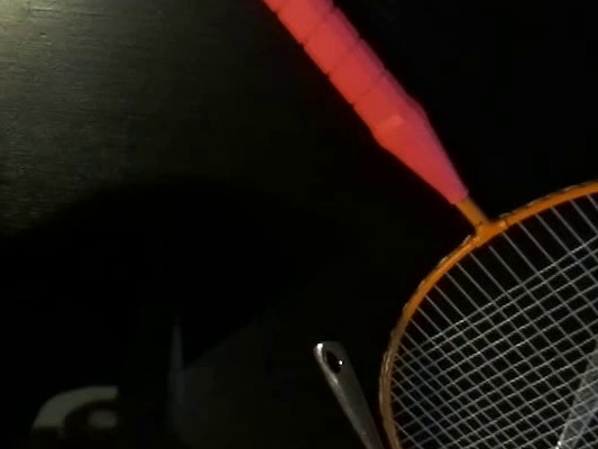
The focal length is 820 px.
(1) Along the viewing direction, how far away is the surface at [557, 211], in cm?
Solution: 45.7 cm.
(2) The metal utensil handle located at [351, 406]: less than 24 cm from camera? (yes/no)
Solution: No.
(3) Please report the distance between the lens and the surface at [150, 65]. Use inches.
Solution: 17.7 in.
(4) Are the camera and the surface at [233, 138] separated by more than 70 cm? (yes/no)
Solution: No.
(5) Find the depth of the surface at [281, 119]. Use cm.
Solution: 45.5 cm.
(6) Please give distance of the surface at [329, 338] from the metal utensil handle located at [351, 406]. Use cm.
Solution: 5.4 cm.
